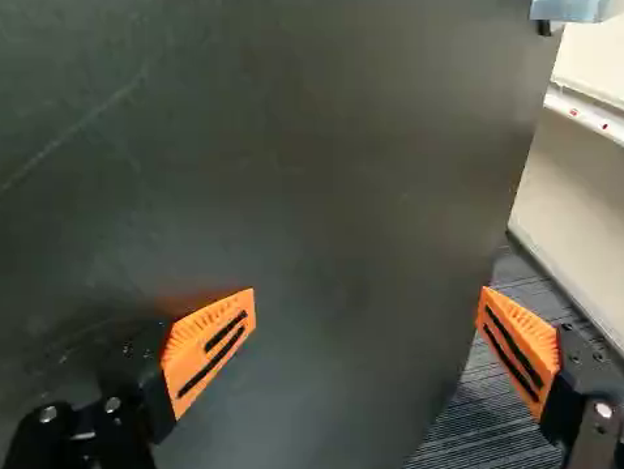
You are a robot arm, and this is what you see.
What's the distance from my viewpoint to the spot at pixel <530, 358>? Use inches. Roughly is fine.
Around 5 in.
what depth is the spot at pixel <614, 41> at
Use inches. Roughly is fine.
Somewhere near 25 in.
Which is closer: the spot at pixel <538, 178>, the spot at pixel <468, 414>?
The spot at pixel <468, 414> is closer.
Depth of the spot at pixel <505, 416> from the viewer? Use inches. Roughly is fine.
Maybe 32 in.
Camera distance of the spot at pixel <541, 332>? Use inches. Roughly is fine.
The spot at pixel <541, 332> sits about 5 in away.
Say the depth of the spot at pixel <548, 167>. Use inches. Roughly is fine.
That's 43 in.
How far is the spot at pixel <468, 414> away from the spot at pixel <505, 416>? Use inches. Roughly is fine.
Close to 4 in.
